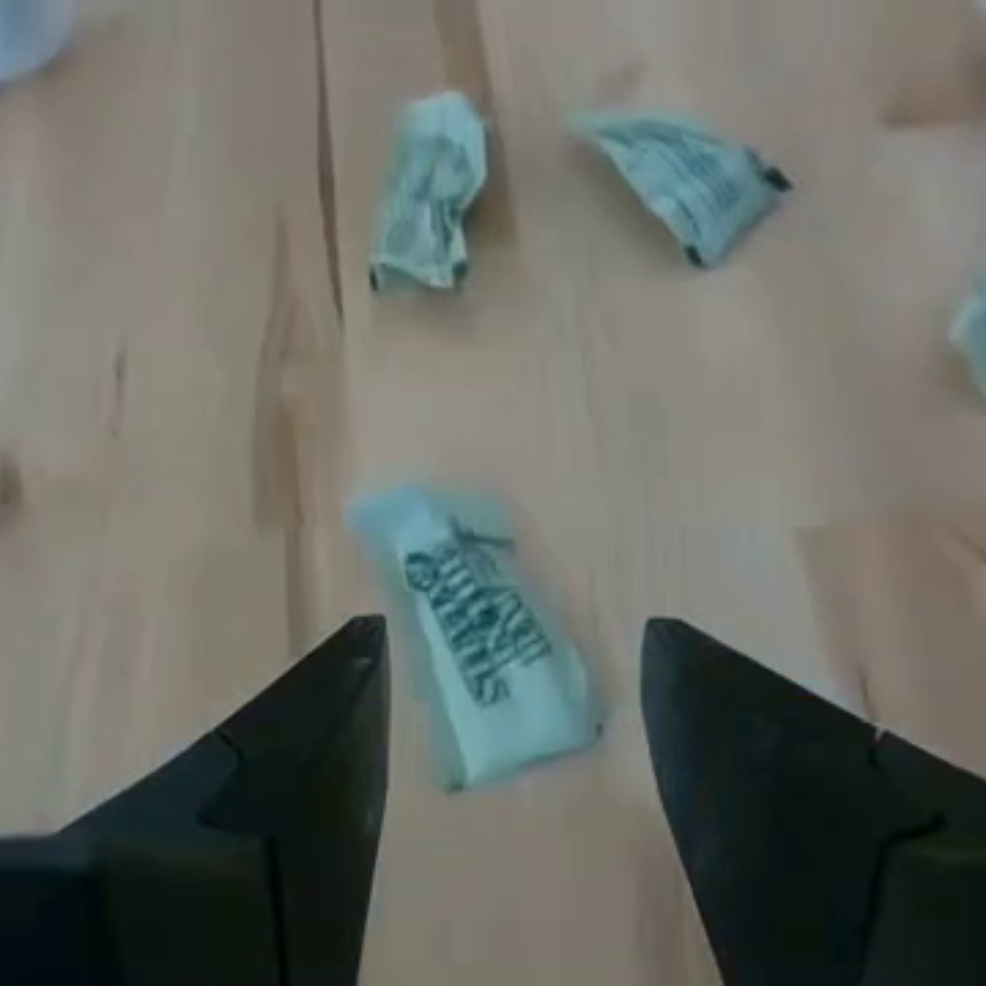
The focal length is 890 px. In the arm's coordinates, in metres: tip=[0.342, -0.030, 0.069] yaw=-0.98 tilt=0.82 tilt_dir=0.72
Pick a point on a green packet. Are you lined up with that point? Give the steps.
Green packet: at (499, 669)
Where the gripper would land, going straight down: (542, 752)
Gap right in the image ≈ -0.007 m
Gap up in the image ≈ 0.016 m
Image right, in the arm's axes = (cos(yaw), sin(yaw)) = (cos(-0.98), sin(-0.98)) = (0.557, -0.830)
Image up, in the arm's axes = (-sin(yaw), cos(yaw)) = (0.830, 0.557)
Move = gap right · image right + gap up · image up = -0.007 · (0.557, -0.830) + 0.016 · (0.830, 0.557) = (0.009, 0.015) m
Target = tip + move = (0.342, -0.030) + (0.009, 0.015) = (0.351, -0.015) m
Distance to move = √(0.009² + 0.015²) = 0.017 m
Lined up (within 0.02 m)? 0.017 < 0.02, so yes
